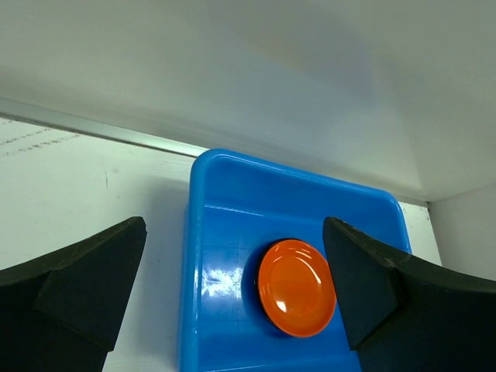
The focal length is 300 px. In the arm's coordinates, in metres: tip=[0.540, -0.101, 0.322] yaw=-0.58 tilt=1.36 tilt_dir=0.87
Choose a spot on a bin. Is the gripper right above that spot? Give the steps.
Bin: at (217, 232)
Spot straight below the gripper: (130, 291)
Error right in the picture ≈ 0.117 m
Error up in the picture ≈ 0.093 m
Picture right, in the arm's axes = (cos(yaw), sin(yaw)) = (cos(-0.58), sin(-0.58)) = (0.836, -0.548)
Picture up, in the arm's axes = (-sin(yaw), cos(yaw)) = (0.548, 0.836)
Move = error right × picture right + error up × picture up = 0.117 × (0.836, -0.548) + 0.093 × (0.548, 0.836) = (0.149, 0.014) m
Goal = tip + move = (0.540, -0.101) + (0.149, 0.014) = (0.689, -0.087) m
Length of the move = √(0.149² + 0.014²) = 0.150 m
Lined up (within 0.02 m)? 0.150 ≥ 0.02, so no
